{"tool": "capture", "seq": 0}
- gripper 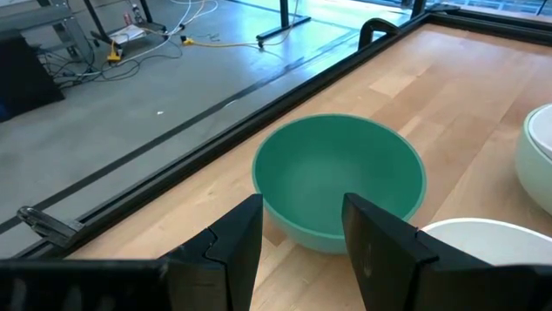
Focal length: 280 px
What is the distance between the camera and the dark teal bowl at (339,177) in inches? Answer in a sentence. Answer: From the viewpoint of this photo, the dark teal bowl at (339,177) is 12 in away.
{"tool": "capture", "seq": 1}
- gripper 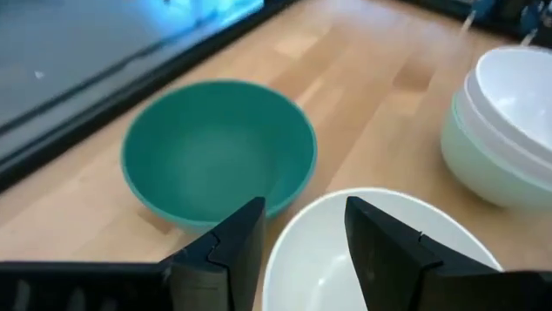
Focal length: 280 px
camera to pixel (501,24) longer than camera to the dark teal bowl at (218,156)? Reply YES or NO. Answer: YES
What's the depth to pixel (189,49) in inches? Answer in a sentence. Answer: From the lens, pixel (189,49) is about 16 in away.
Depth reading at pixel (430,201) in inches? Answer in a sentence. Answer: The distance from the camera to pixel (430,201) is 12 in.
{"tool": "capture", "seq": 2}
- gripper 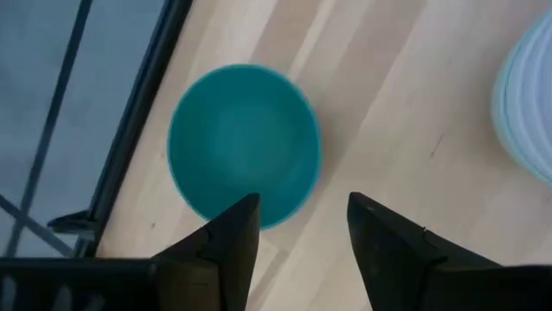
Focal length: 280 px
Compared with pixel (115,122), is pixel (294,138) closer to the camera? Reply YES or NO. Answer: YES
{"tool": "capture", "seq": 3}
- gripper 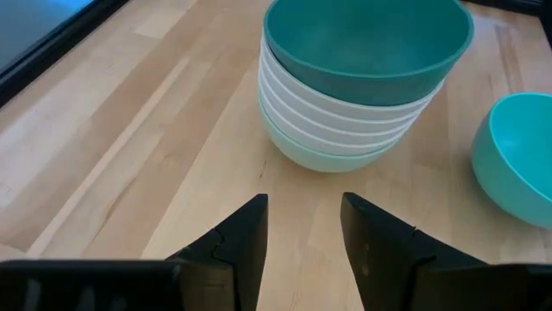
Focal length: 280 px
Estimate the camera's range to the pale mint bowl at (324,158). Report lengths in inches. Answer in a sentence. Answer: The distance from the camera to the pale mint bowl at (324,158) is 10 in.
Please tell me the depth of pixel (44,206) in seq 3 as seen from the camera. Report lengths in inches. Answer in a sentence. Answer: From where the picture was taken, pixel (44,206) in seq 3 is about 11 in away.
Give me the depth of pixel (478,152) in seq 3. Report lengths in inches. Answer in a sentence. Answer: In camera coordinates, pixel (478,152) in seq 3 has a depth of 11 in.
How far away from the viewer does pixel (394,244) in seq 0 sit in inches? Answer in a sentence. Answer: The estimated depth of pixel (394,244) in seq 0 from the camera is 3 in.
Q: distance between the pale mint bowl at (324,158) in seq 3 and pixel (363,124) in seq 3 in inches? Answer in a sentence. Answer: The Euclidean distance from the pale mint bowl at (324,158) in seq 3 to pixel (363,124) in seq 3 measures 2 in.
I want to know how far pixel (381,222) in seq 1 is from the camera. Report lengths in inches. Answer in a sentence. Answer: Pixel (381,222) in seq 1 is at a depth of 3 in.
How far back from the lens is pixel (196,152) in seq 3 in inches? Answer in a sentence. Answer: The distance from the camera to pixel (196,152) in seq 3 is 13 in.
